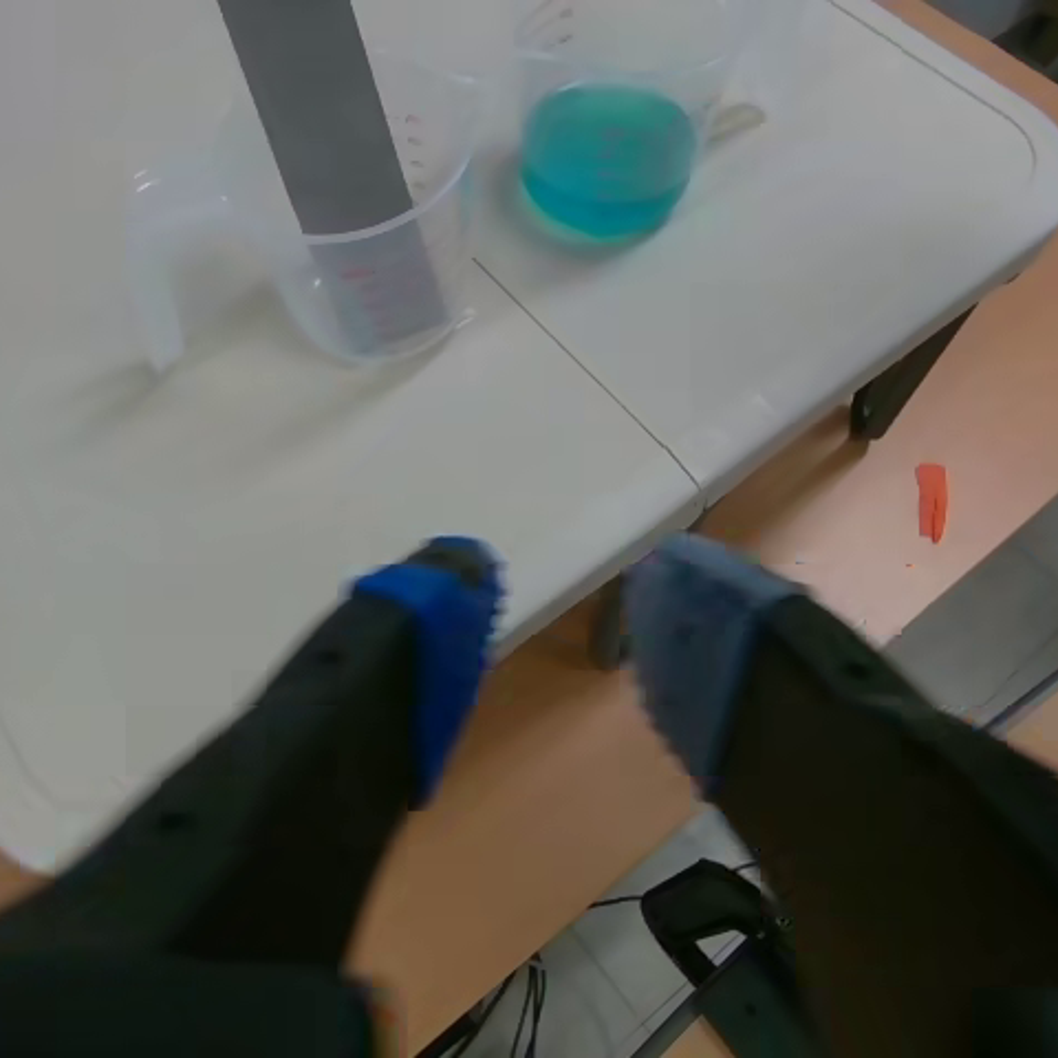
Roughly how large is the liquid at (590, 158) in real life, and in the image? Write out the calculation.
Physical size ≈ 7.2 cm
Edges: (522, 150), (688, 171)
Size in pixels = √((688 − 522)² + (171 − 150)²) = 167 px
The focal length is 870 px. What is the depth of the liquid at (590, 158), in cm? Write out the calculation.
Depth = focal length × physical size / size in pixels = 870 × 7.2 / 167 = 37.5 cm
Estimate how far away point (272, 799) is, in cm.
8.2
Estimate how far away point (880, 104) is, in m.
0.417
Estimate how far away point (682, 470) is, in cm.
33.5
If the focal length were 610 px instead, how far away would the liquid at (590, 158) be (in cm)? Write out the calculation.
Depth = focal length × physical size / size in pixels = 610 × 7.2 / 167 = 26.3 cm
